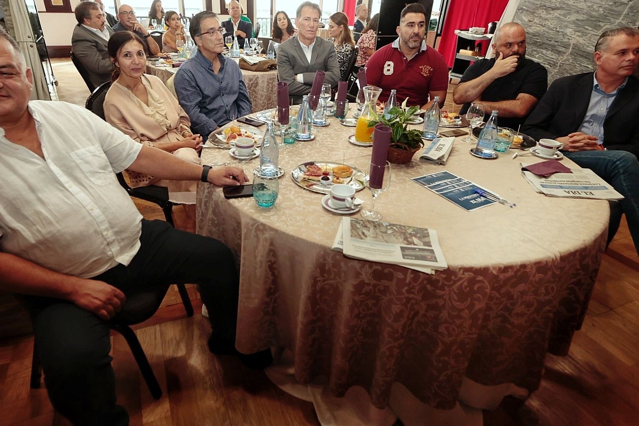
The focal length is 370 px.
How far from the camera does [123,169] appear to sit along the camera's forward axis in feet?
4.85

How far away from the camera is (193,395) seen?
148cm

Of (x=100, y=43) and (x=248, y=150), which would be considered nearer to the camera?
(x=248, y=150)

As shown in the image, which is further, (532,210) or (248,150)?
(248,150)

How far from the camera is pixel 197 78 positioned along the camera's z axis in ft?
8.06

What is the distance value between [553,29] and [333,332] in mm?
4553

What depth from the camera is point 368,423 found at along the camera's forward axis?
141cm

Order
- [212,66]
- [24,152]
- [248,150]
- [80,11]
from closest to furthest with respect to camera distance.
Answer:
[24,152]
[248,150]
[212,66]
[80,11]

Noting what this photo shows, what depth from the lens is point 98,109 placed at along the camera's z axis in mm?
1938

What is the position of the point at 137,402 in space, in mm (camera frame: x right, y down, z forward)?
(-736, 766, 1439)

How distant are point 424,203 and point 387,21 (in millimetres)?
4846

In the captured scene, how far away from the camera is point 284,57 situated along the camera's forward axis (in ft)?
11.1

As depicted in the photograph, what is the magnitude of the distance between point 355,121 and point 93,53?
3.22m

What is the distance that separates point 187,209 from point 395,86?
1.95 metres

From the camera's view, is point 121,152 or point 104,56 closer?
point 121,152

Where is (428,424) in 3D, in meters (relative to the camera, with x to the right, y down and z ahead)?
(0.41, 0.80, 1.44)

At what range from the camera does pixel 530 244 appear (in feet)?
3.80

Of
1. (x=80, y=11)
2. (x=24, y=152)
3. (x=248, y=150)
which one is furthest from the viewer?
(x=80, y=11)

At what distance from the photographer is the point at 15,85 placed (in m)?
1.05

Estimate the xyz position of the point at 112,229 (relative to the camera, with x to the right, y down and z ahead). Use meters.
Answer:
(-0.74, 0.06, 1.26)

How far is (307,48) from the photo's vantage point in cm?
345

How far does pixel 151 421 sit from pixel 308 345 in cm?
71

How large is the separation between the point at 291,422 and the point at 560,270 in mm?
1072
